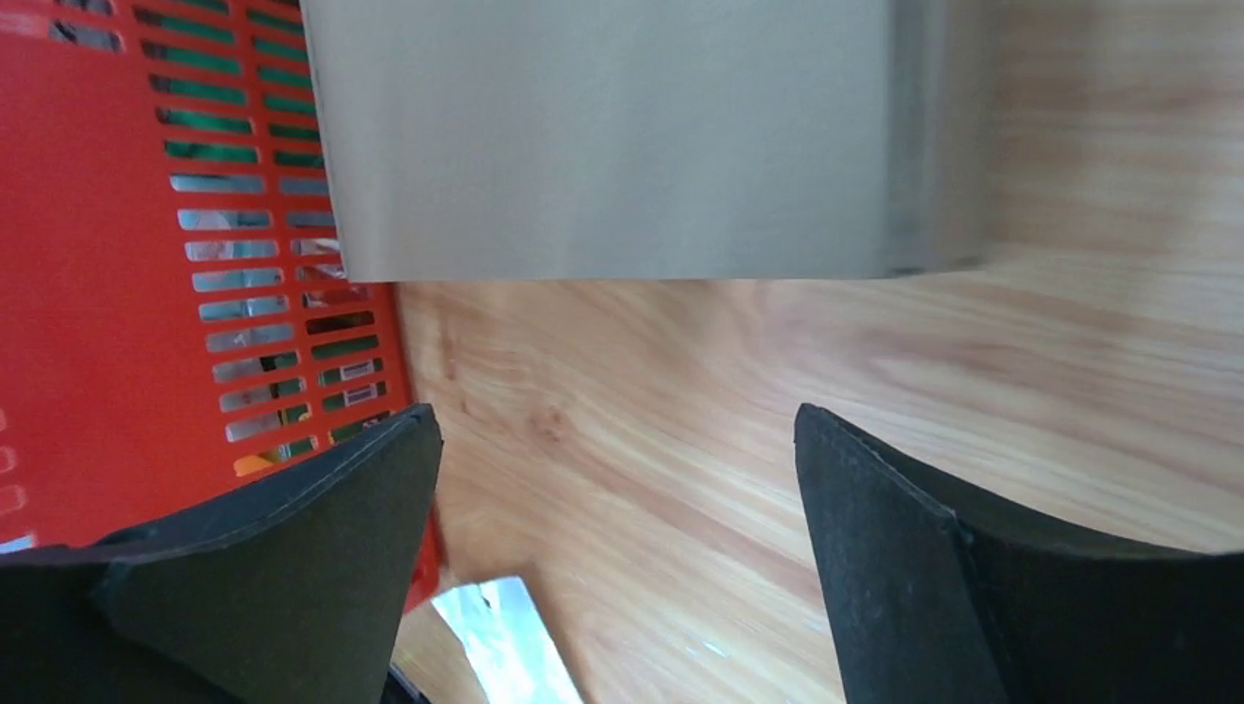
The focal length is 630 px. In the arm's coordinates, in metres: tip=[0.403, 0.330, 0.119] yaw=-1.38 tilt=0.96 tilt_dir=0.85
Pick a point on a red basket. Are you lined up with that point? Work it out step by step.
Red basket: at (200, 355)
Spot straight below the gripper: (788, 360)
Gap right in the image ≈ -0.242 m
Gap up in the image ≈ -0.009 m
Image right, in the arm's axes = (cos(yaw), sin(yaw)) = (cos(-1.38), sin(-1.38)) = (0.190, -0.982)
Image up, in the arm's axes = (-sin(yaw), cos(yaw)) = (0.982, 0.190)
Move = gap right × image right + gap up × image up = -0.242 × (0.190, -0.982) + (-0.009) × (0.982, 0.190) = (-0.055, 0.236) m
Target = tip + move = (0.403, 0.330) + (-0.055, 0.236) = (0.348, 0.566) m
Distance to move = √((-0.055)² + 0.236²) = 0.242 m
Lined up (within 0.02 m)? 0.242 ≥ 0.02, so no
